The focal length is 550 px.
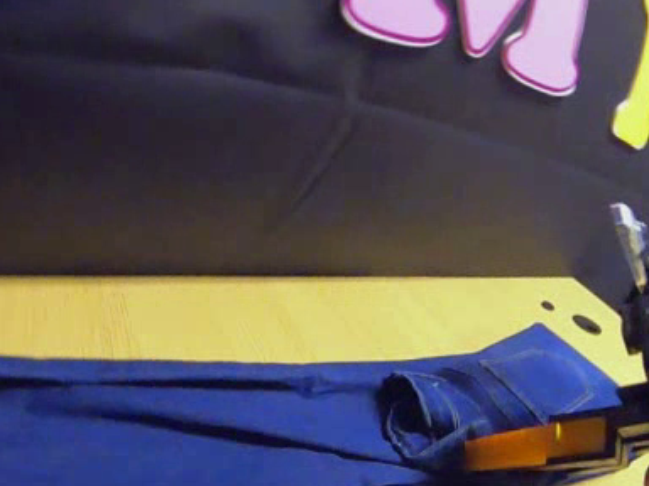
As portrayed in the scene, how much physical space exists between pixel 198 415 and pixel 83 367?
0.324 feet

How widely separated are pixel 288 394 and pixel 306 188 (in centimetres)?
22.2

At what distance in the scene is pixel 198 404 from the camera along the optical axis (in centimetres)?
38.0

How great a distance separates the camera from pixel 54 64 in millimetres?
330

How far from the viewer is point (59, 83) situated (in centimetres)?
34.2

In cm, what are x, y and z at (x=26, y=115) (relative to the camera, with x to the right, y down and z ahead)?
(-21.0, -11.5, 34.6)

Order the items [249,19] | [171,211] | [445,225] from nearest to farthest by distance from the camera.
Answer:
[249,19], [171,211], [445,225]

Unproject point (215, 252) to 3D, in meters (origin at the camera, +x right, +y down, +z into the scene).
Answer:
(-0.111, 0.011, 0.544)

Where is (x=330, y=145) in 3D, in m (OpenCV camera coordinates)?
(0.010, -0.101, 0.501)

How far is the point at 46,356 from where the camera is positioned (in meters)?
0.38

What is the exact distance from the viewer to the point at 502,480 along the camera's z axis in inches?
16.19

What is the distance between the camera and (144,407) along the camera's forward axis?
1.168 ft

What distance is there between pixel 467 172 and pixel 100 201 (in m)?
0.40

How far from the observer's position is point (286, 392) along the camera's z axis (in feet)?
1.41

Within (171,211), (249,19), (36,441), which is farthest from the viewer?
(171,211)

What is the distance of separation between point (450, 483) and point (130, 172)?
39.1 cm

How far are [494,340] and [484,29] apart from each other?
1.285ft

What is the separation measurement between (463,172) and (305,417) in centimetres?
36.3

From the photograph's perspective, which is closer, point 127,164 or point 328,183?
point 127,164

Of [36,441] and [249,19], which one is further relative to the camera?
[249,19]

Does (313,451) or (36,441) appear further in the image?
(313,451)

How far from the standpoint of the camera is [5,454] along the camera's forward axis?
0.28 m

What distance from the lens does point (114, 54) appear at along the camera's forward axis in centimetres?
34.6
